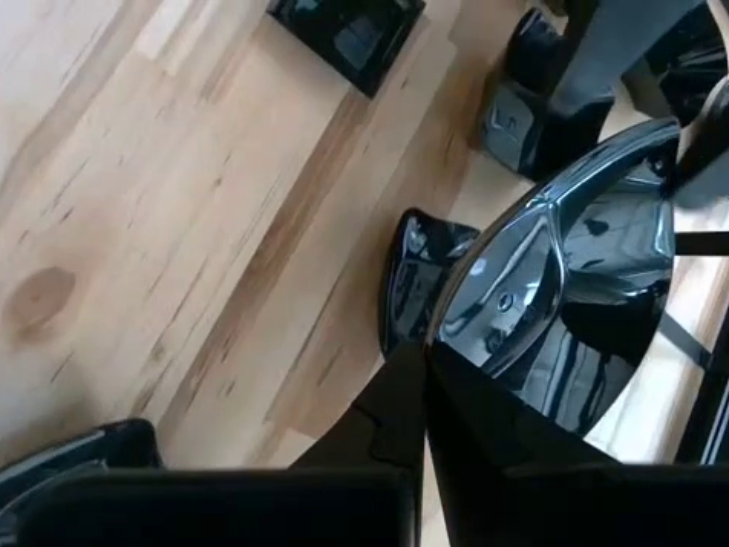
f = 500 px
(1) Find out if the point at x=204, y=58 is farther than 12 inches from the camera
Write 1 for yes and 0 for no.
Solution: 0
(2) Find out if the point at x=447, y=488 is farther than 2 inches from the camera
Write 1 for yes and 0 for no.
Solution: 1
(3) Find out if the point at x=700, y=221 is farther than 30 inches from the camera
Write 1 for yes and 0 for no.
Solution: 0
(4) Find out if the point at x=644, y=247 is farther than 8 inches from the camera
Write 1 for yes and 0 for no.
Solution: 0
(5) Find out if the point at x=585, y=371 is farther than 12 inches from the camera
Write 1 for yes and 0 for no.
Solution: 0
